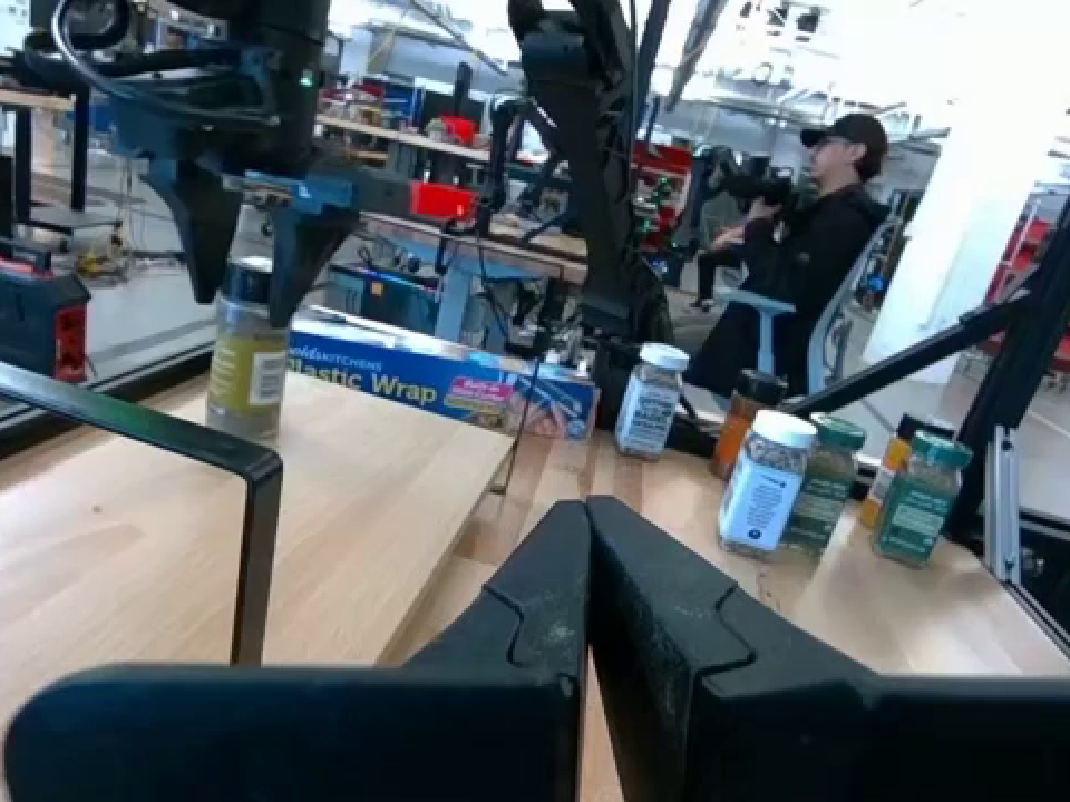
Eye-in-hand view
* **closer to viewer the blue box vs the white-lidded jar at x=770, y=466:** the white-lidded jar
* **est. length of the green-lidded jar at x=923, y=488:** 110mm
* **the green-lidded jar at x=923, y=488 grip opening:** 48mm
* **the white-lidded jar at x=770, y=466 width estimate:** 48mm
* **the white-lidded jar at x=770, y=466 maximum length:** 111mm
